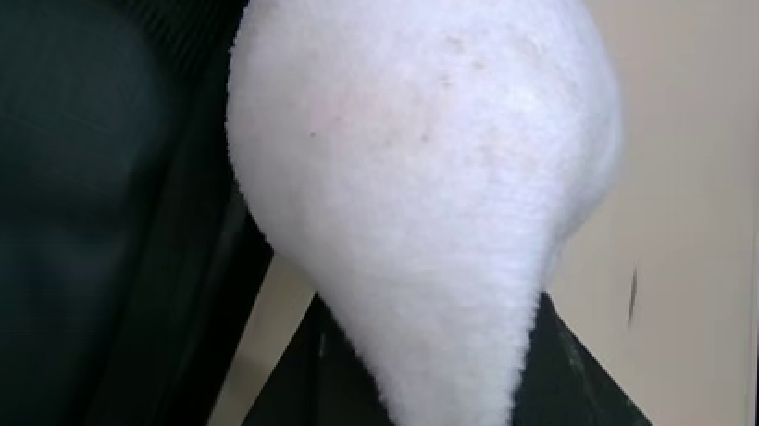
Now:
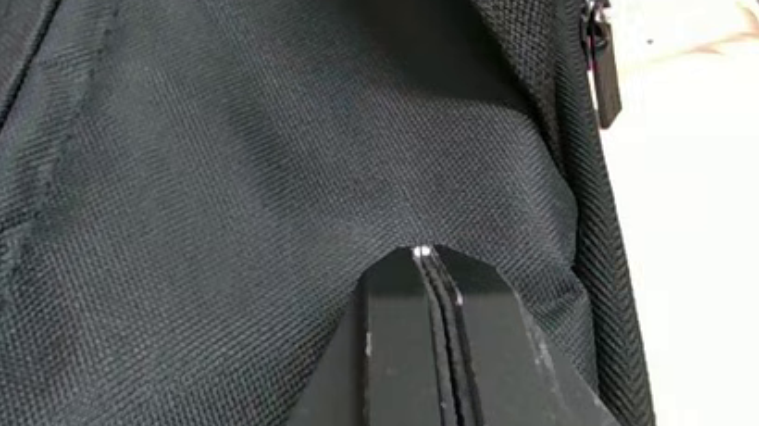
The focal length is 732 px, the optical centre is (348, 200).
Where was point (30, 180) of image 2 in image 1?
out of view
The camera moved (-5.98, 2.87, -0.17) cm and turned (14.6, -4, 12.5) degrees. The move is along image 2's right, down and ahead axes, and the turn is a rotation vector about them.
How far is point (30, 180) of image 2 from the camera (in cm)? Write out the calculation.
Match in image 1: out of view, so can't triangulate
Depth ≈ 9.0 cm
